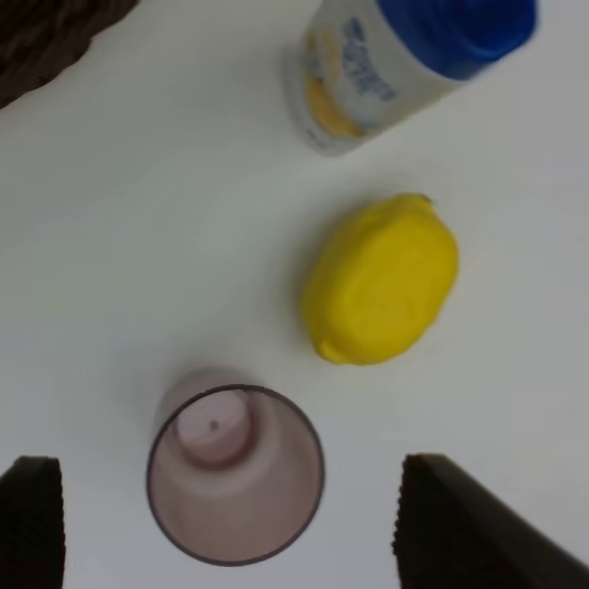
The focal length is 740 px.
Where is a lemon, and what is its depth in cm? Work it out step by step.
Location: (381, 282)
Edge pixels: (340, 362), (423, 196)
Apparent size = sqrt((423 - 340)^2 + (362 - 196)^2) = 186 px
Real size: about 8.5 cm
Depth = focal length * real size / apparent size = 740 * 8.5 / 186 = 33.8 cm
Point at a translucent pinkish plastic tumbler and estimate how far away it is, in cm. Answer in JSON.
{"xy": [236, 463], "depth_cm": 38.2}
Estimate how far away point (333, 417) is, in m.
0.387
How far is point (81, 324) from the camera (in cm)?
37.2
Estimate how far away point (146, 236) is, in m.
0.373
